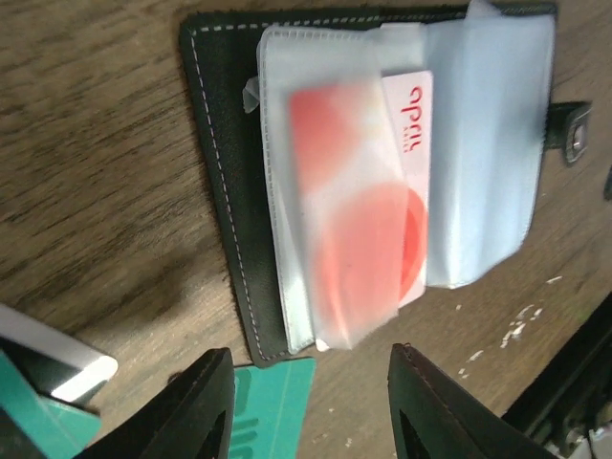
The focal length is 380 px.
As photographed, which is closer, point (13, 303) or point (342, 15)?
point (13, 303)

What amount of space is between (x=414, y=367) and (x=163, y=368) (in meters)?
0.074

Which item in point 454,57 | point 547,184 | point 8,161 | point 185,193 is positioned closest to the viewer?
point 8,161

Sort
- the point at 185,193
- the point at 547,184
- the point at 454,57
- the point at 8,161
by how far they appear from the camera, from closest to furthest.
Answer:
the point at 8,161, the point at 185,193, the point at 454,57, the point at 547,184

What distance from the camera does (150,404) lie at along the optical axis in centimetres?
6.5

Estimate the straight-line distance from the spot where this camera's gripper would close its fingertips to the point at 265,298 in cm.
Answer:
3.2

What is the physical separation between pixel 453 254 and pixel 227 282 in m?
0.088

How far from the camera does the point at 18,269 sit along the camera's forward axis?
0.084 m

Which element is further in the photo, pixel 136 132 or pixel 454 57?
pixel 454 57

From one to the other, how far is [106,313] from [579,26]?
0.224 metres

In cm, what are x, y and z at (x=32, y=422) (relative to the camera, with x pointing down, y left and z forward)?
(4.7, 7.0, 9.3)

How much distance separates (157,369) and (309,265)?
54 mm

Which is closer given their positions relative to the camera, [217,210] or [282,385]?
[217,210]

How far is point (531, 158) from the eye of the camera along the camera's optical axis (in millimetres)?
156

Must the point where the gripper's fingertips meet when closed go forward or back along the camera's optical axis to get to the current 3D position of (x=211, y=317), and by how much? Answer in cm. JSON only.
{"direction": "forward", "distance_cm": 1.9}

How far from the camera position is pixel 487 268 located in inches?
6.25

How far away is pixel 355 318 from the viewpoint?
129mm

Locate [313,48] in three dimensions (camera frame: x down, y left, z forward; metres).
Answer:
(-0.046, -0.001, 0.093)

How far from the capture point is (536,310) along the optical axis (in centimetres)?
23.2

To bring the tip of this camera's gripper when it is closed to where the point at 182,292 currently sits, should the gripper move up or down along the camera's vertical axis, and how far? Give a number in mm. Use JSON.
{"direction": "up", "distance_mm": 18}

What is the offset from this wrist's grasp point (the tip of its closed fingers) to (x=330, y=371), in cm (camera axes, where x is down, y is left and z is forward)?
(2.0, -0.8, 5.4)

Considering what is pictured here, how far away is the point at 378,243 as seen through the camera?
12.5 centimetres

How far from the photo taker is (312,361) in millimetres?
141

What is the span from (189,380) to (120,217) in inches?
1.76

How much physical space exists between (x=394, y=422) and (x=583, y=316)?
0.263 metres

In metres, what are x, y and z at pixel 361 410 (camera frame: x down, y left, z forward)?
(0.080, -0.023, 0.167)

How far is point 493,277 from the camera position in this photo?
0.637 ft
